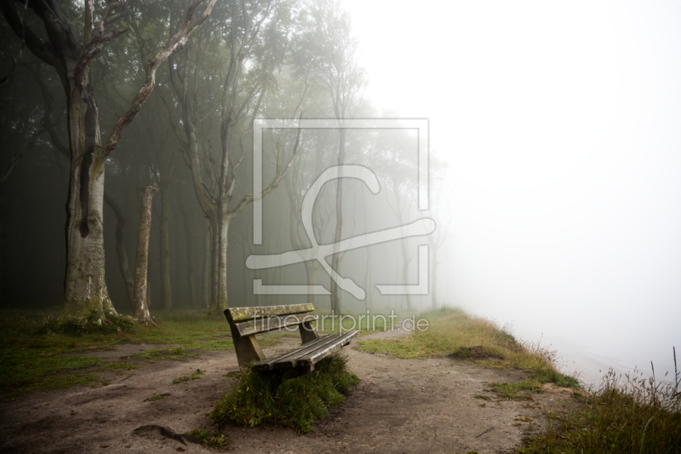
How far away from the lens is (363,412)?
4160mm

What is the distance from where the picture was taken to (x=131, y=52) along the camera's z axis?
1727 centimetres

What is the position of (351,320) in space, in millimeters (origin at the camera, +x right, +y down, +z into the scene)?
(539, 4393, 16469)

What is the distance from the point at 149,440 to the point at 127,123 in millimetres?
8944

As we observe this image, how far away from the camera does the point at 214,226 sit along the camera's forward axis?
1484 cm

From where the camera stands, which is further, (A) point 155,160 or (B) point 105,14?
(A) point 155,160

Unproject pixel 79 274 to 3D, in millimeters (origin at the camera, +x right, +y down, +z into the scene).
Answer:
(-6474, 1183, 8711)

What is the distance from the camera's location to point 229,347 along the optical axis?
7996 mm

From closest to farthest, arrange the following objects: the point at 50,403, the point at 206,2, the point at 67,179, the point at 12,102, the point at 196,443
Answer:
the point at 196,443 < the point at 50,403 < the point at 206,2 < the point at 12,102 < the point at 67,179

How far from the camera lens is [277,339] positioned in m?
9.70

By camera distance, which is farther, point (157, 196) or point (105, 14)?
point (157, 196)

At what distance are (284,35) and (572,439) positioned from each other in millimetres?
18761

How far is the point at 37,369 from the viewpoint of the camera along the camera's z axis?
501 cm

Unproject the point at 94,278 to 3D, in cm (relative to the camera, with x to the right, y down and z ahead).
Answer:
(-624, 131, 888)

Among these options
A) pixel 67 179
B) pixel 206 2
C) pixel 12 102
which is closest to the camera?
pixel 206 2

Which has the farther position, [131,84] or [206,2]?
[131,84]

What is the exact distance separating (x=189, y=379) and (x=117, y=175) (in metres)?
25.7

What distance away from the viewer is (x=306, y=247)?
73.5ft

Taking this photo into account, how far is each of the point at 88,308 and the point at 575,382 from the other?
33.7 feet

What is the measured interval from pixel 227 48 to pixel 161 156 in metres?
7.12

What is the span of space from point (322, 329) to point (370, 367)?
6.45 metres

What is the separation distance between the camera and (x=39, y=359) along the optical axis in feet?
18.6

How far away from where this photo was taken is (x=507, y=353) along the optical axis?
759 cm
